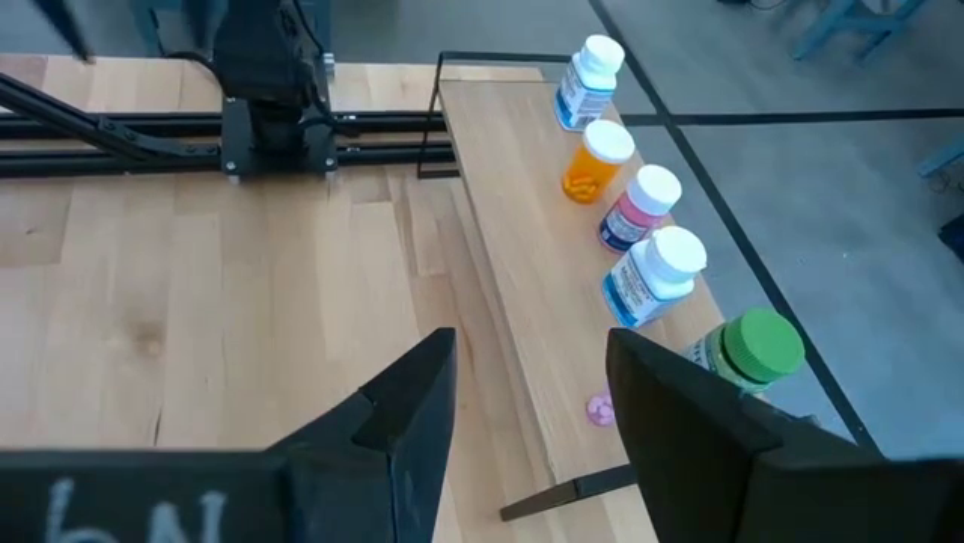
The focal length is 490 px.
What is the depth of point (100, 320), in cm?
44.9
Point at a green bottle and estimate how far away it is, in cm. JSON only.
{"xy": [750, 352], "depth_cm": 29.3}
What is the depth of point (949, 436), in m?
1.511
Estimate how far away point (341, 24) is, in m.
1.943
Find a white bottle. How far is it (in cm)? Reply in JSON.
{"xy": [588, 88], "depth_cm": 47.3}
